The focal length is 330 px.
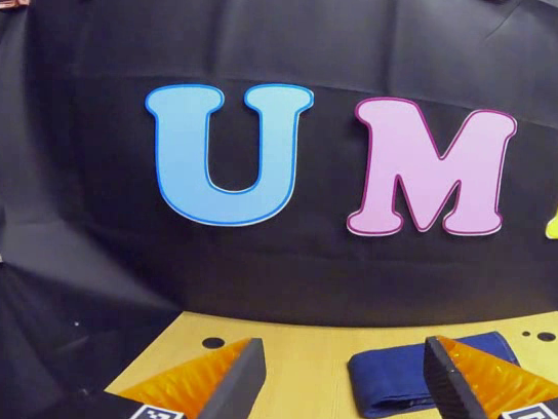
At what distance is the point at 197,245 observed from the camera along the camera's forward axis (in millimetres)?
717

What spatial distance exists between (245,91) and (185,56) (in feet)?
0.551

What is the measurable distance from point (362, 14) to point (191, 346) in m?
0.900

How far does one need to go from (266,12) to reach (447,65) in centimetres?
39.6

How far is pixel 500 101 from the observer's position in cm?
53.8

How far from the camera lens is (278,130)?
2.008 ft

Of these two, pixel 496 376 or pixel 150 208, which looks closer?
pixel 496 376

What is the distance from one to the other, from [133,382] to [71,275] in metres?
0.348

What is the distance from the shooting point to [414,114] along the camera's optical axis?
22.33 inches

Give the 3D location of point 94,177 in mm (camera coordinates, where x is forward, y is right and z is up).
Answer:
(700, -449, 79)

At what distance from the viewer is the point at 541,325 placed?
2.057ft

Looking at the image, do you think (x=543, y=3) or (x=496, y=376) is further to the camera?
(x=543, y=3)

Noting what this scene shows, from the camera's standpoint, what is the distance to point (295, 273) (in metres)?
0.709

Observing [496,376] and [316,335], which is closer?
[496,376]

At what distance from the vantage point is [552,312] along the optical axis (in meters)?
0.666

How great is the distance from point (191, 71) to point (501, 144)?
2.203ft

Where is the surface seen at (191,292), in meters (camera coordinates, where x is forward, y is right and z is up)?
(0.769, -0.222, -0.228)

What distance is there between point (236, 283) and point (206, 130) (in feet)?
1.269

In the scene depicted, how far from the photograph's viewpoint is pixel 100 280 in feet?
2.484

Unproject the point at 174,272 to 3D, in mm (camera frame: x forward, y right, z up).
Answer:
(753, -255, -171)

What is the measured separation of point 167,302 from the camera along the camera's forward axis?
79.2 centimetres
